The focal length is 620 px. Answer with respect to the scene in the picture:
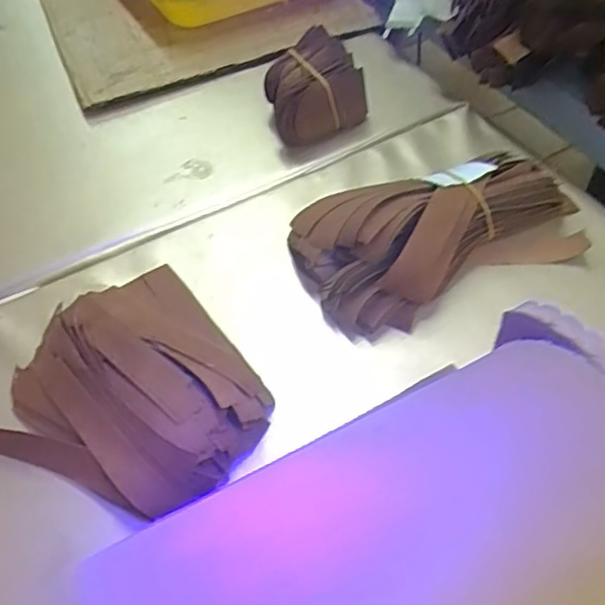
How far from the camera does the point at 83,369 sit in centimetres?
31.4

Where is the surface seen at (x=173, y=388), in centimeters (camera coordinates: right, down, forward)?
(-6.5, 4.3, 31.3)

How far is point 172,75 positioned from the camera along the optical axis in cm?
49.3

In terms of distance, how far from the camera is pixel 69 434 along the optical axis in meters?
0.314

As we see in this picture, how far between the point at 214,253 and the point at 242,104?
0.496 feet

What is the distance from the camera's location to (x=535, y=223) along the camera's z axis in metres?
0.403

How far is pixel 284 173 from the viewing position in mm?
447

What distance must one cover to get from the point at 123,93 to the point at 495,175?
0.964 ft

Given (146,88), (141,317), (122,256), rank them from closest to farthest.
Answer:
(141,317), (122,256), (146,88)

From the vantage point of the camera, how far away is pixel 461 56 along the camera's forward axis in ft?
1.558

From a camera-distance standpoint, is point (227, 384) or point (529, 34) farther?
point (529, 34)

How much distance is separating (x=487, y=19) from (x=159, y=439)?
373mm

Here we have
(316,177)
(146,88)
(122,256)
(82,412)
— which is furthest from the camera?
(146,88)

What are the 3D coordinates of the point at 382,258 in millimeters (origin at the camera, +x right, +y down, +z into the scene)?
(46, -25, 354)

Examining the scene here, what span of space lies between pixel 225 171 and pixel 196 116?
0.205 feet

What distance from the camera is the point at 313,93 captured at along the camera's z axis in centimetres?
42.8

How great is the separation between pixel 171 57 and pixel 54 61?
3.85 inches

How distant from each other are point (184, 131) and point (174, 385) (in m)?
0.236

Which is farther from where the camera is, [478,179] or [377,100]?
[377,100]

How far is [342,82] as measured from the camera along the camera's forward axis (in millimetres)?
442

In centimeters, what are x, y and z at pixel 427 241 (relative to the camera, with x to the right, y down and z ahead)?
(7.0, -3.4, 35.0)

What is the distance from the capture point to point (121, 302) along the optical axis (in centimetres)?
36.8

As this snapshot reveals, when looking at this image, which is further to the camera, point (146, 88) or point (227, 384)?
point (146, 88)
